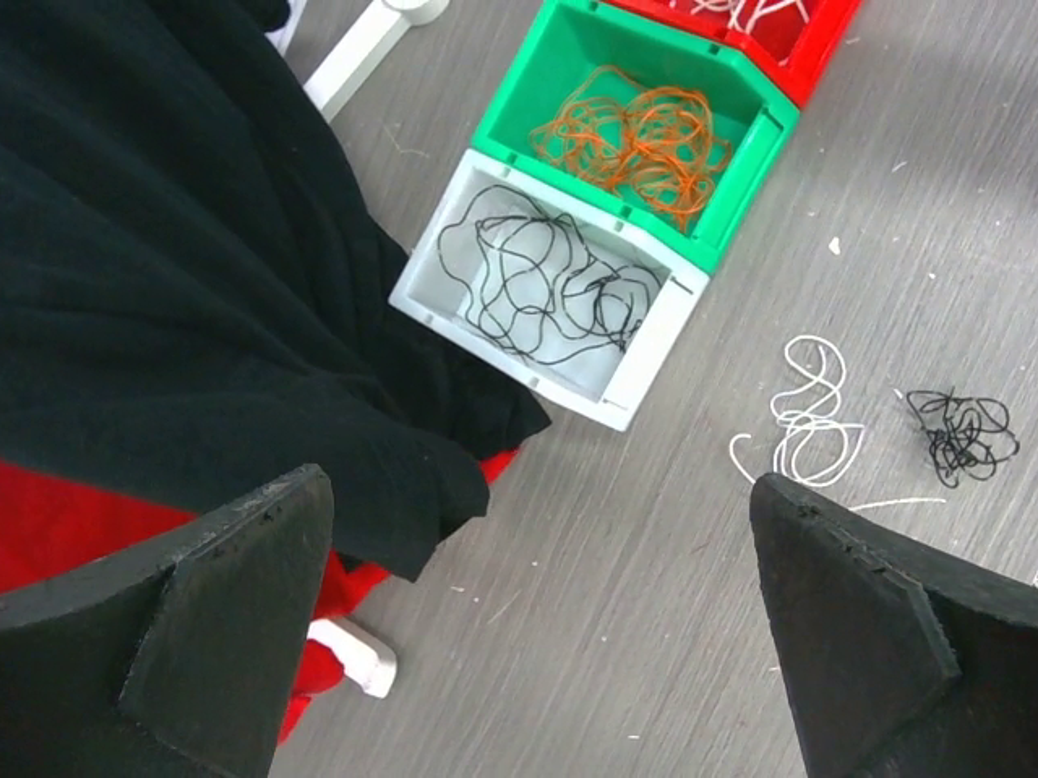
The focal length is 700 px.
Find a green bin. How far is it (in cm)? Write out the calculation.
Pixel: (574, 47)
Endpoints: (519, 53), (762, 183)
Size in the image = sqrt((762 - 519)**2 + (183 - 53)**2) = 276 px
True size ~ 18.4 cm
Depth = focal length * true size / size in the image = 700 * 18.4 / 276 = 46.7 cm
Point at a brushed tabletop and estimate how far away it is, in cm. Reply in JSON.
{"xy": [915, 211], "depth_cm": 45.6}
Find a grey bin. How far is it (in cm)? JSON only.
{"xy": [639, 363], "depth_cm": 46.7}
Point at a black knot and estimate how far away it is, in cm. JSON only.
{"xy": [962, 435], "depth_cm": 43.7}
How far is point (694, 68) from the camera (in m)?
0.448
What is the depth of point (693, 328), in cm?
49.8
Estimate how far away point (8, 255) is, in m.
0.186
